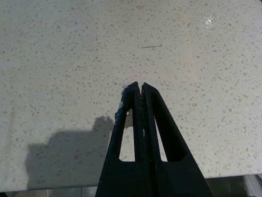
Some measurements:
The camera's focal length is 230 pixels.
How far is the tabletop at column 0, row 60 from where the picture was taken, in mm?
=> About 255 millimeters
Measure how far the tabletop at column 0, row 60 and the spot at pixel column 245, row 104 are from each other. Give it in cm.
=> About 28.0 centimeters
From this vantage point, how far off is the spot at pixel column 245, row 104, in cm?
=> About 25.6 centimeters
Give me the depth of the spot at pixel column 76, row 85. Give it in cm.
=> About 25.0 centimeters
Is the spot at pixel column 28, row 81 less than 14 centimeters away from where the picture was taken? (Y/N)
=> N
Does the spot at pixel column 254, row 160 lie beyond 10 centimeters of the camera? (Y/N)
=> Y
